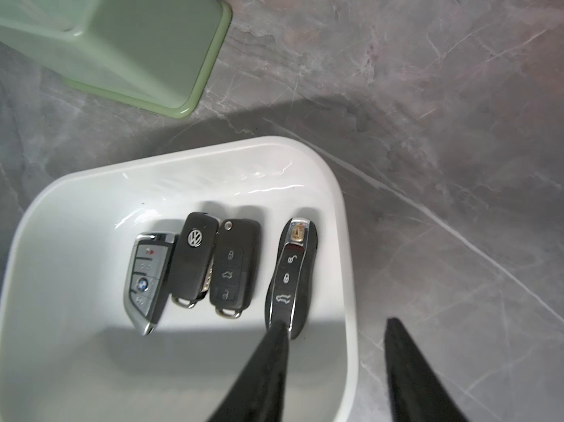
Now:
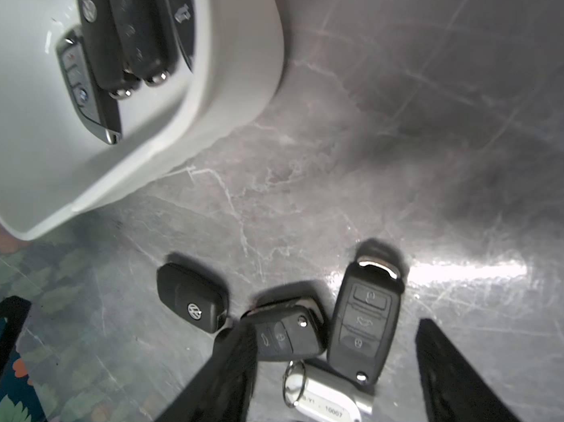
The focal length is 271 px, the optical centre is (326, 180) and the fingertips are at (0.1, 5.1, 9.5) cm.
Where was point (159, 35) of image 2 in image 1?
[248, 286]
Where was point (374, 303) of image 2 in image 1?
out of view
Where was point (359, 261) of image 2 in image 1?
out of view
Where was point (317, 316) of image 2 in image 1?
out of view
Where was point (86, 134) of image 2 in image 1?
[118, 310]
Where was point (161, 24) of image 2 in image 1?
[253, 277]
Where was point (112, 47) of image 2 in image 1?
[200, 273]
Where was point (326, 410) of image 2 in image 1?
out of view
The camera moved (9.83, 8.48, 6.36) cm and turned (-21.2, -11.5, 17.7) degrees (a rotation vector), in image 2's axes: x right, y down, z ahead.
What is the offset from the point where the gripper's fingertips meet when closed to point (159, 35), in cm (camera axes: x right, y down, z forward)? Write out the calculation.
Match in image 1: (248, 286)
Lens distortion: small
Without the rotation = (248, 286) rotated by (21.2, 11.5, -17.7) degrees = (325, 189)
Parallax in x = 325 - 159 = 166 px
Pixels from centre = 325 - 326 = -1 px
Depth = (focal length * move right - pixels from centre * move ahead) / parallax = (271 * 9.83 - (-1) * 6.36) / 166 = (2663.93 - (-6.36)) / 166 = 2670.29 / 166 = 16.1 cm
Right of the camera ≈ -10.0 cm
Down from the camera ≈ -8.1 cm
From the fingertips = (right, down, depth) - fingertips = (-10.0, -8.1, 16.1) - (0.1, 5.1, 9.5) = (-10.1, -13.2, 6.6) cm
If I closed now, would that point be between the fingertips? no
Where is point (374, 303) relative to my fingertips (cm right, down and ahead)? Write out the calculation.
Match in image 1: out of view, so can't triangulate
Estimated depth ≈ 13.9 cm
Right of the camera ≈ 2.5 cm
Down from the camera ≈ 5.9 cm
From the fingertips = (right, down, depth) - fingertips = (2.5, 5.9, 13.9) - (0.1, 5.1, 9.5) = (2.4, 0.8, 4.4) cm
If I closed now, would that point be between the fingertips? no
